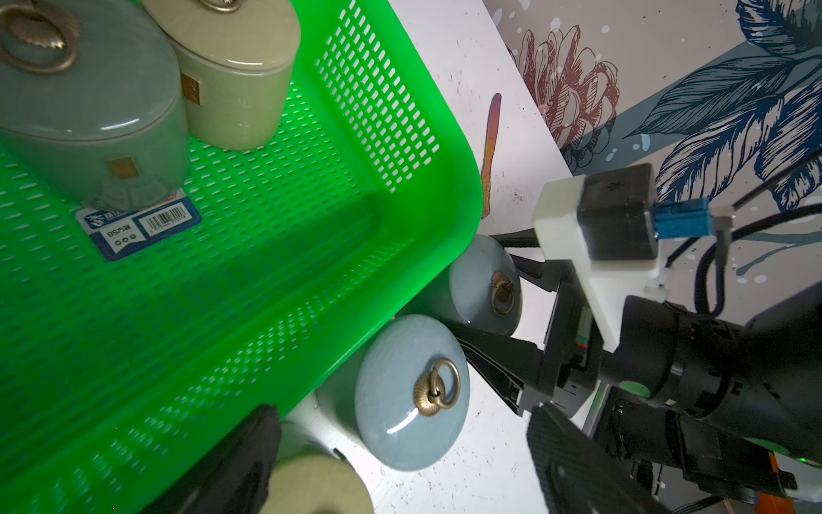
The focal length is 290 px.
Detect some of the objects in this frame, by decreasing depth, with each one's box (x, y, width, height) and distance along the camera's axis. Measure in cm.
orange knife: [481, 93, 20, 125]; 44.3 cm
green plastic basket: [0, 0, 482, 513]; 16.5 cm
cream ceramic jar: [142, 0, 159, 150]; 15.4 cm

